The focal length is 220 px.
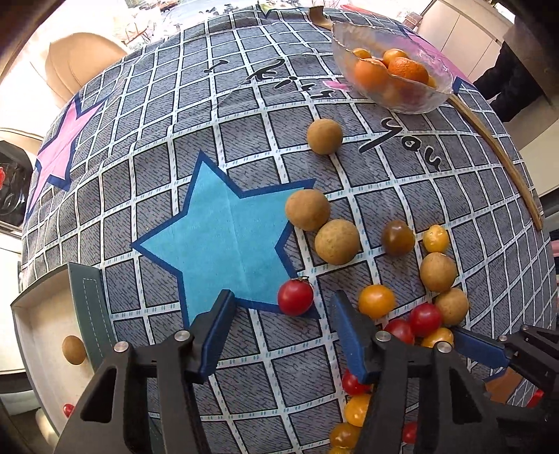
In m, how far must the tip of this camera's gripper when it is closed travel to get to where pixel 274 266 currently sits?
0.02

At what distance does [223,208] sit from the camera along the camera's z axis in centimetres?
13.9

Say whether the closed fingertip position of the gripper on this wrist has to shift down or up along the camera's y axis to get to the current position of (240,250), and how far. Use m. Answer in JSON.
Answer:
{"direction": "up", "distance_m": 0.027}

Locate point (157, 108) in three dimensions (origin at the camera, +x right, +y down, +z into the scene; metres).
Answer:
(-0.127, -0.133, 0.165)

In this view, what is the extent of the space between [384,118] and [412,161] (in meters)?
0.05

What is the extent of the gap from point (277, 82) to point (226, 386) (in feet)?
0.82

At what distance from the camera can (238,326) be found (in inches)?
4.86

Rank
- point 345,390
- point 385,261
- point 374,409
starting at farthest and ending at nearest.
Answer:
point 385,261, point 345,390, point 374,409

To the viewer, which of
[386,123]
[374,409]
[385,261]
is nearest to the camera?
[374,409]

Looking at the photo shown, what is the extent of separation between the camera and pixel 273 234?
0.14 m

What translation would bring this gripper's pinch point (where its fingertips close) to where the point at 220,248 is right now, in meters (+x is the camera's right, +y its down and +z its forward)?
(-0.038, -0.028, 0.003)

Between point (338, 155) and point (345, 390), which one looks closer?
point (345, 390)

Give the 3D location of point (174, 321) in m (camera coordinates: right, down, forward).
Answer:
(-0.071, 0.055, 0.124)

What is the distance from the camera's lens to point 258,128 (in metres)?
0.15

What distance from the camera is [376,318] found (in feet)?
0.37

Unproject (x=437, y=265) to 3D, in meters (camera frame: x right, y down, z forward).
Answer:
(0.097, 0.017, 0.108)

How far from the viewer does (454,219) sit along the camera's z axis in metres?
0.14

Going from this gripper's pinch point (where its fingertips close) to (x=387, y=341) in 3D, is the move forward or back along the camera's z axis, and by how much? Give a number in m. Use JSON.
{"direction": "back", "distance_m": 0.058}

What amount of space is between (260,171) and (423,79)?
164mm

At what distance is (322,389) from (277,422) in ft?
0.13

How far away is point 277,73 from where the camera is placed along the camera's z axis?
0.17 meters

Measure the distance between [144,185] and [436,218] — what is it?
0.757 ft

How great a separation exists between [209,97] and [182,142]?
0.188ft

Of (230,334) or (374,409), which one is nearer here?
(374,409)

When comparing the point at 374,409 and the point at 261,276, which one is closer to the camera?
the point at 374,409

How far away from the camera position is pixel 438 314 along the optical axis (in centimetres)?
10.4

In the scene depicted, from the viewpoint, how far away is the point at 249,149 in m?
0.15
